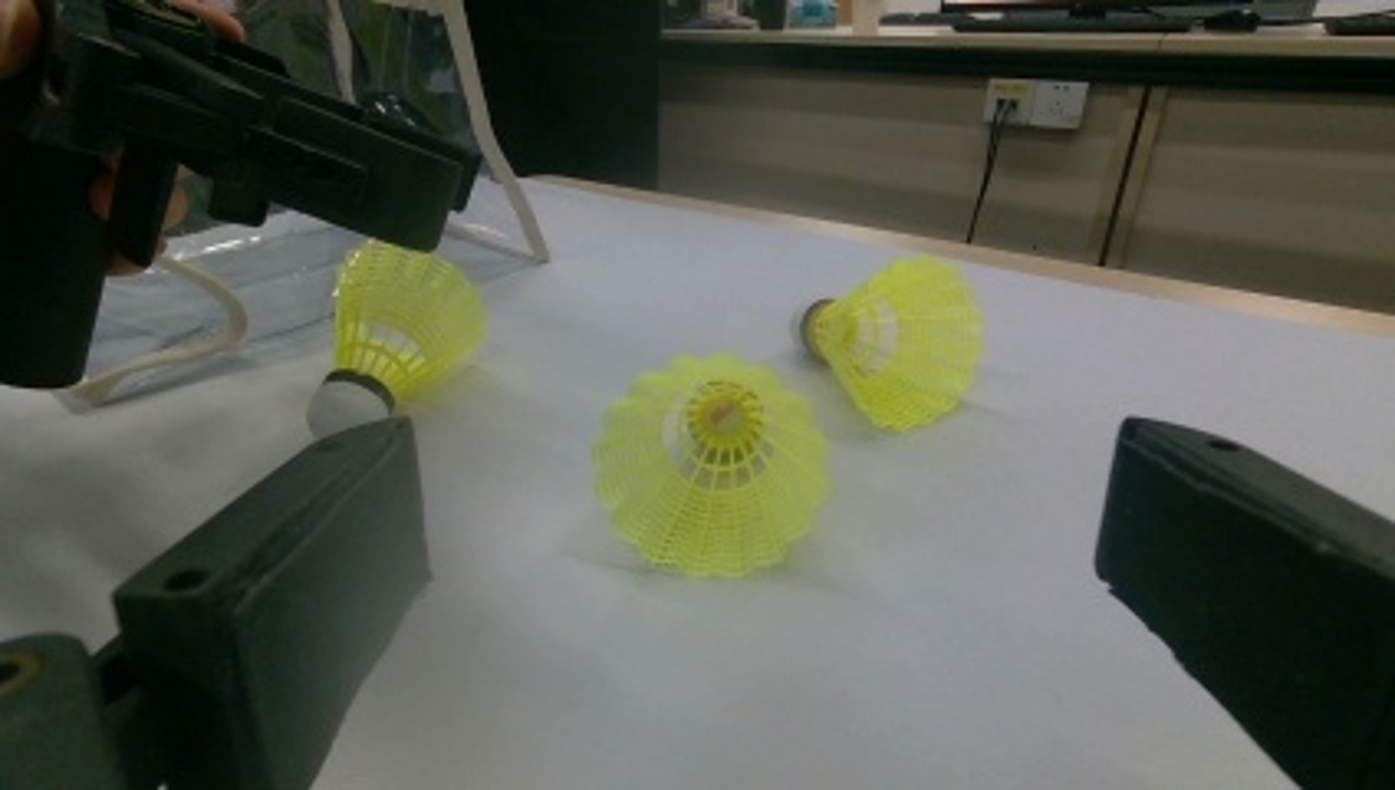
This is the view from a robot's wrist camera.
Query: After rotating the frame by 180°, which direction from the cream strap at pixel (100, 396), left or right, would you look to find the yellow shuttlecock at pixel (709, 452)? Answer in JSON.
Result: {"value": "left"}
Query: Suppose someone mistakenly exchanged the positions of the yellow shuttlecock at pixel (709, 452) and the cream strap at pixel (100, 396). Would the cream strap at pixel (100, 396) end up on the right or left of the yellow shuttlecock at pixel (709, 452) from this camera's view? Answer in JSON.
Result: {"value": "right"}
